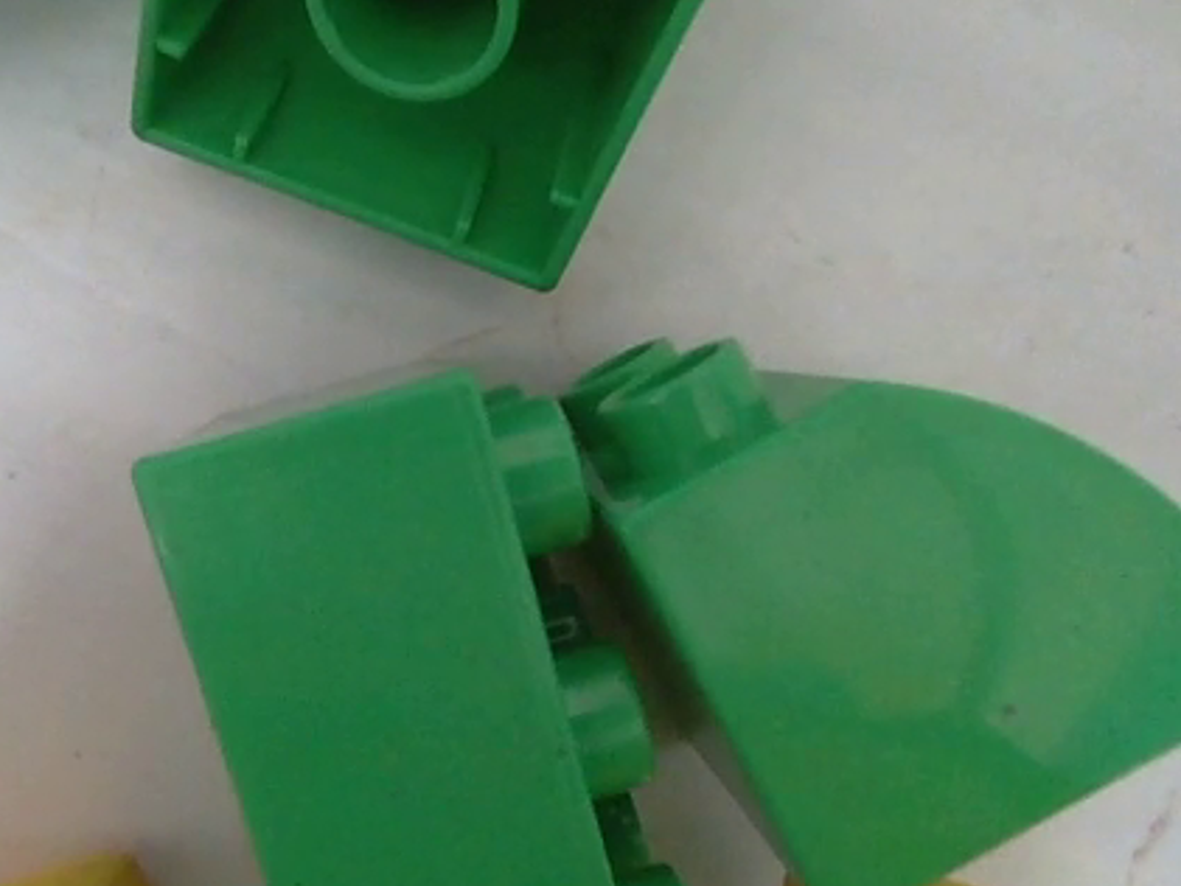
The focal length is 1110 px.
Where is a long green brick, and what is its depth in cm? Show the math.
Location: (391, 814)
Opposite edges: (259, 860), (651, 759)
Span in the image = sqrt((651 - 259)^2 + (860 - 759)^2) = 405 px
Real span: about 2.3 cm
Depth = focal length * real span / span in the image = 1110 * 2.3 / 405 = 6.3 cm
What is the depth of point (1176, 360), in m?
0.093
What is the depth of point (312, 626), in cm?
6.1
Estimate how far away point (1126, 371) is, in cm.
9.3
